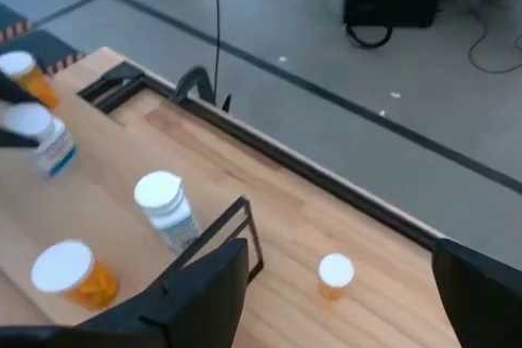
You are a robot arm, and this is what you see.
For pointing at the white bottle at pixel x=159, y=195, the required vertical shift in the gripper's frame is down.
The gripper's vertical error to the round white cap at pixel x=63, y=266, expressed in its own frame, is 4.1 inches down.
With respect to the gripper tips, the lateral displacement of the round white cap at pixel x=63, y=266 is 8.5 inches left.
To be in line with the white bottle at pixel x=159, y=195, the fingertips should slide 5.7 inches left.
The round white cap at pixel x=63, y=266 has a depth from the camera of 11.4 inches.
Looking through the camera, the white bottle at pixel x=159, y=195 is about 12.2 inches away.
